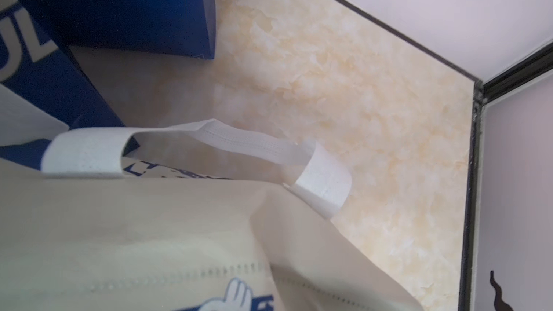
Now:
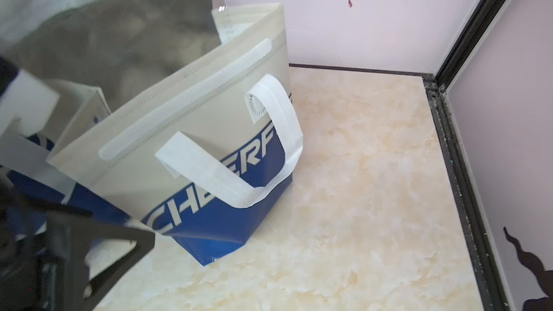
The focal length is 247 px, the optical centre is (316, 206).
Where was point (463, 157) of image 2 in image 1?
[478, 186]
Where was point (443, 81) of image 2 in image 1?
[489, 95]
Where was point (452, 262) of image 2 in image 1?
[443, 296]
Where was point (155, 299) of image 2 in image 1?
hidden
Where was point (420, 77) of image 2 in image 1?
[472, 81]
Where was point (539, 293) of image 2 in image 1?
out of view
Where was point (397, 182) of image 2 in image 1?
[419, 200]
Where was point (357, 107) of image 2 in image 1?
[403, 94]
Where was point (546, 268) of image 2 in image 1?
out of view
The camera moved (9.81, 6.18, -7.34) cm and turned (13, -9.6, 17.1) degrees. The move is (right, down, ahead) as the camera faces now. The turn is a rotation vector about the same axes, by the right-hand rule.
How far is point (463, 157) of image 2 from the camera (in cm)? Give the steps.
In image 1: (478, 186)
Lens distortion: small
With the camera's turn undone = (478, 186) rotated by (-13, 9.6, -17.1) degrees = (534, 183)
Parallax in x = 534 - 463 = 71 px
Pixels from centre = 534 - 316 = 218 px
Depth = (focal length * move right - pixels from centre * move ahead) / parallax = (247 * 9.81 - 218 * (-7.34)) / 71 = (2423.07 - (-1600.12)) / 71 = 4023.19 / 71 = 56.7 cm
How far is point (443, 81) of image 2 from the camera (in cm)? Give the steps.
In image 1: (489, 95)
Lens distortion: small, but non-square pixels can throw off triangulation
Depth by eye: about 62.1 cm
